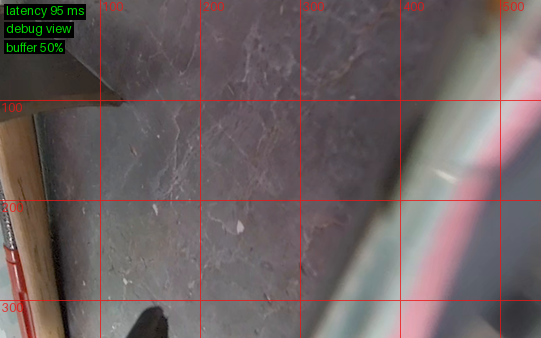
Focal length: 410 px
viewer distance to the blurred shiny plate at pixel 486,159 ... 7 cm
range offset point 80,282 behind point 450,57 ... 20 cm
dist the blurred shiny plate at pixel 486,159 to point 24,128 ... 25 cm
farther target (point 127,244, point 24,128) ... Point 24,128
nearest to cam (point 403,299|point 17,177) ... Point 403,299
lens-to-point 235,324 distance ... 15 cm
